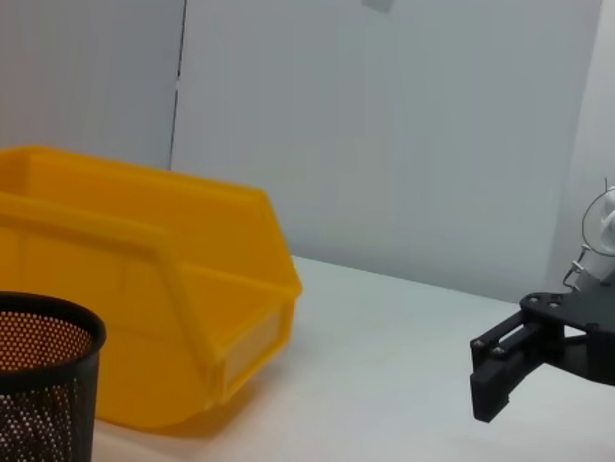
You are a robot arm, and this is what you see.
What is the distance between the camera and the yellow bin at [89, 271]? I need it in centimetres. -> That's 43.8 cm.
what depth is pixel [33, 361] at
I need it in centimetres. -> Somewhere near 35.5 cm.
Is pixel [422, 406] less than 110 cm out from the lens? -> Yes
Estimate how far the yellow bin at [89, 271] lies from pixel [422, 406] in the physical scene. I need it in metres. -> Around 0.233 m.
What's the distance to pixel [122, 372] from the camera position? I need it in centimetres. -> It's 44.9 cm away.
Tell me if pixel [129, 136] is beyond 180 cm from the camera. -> No
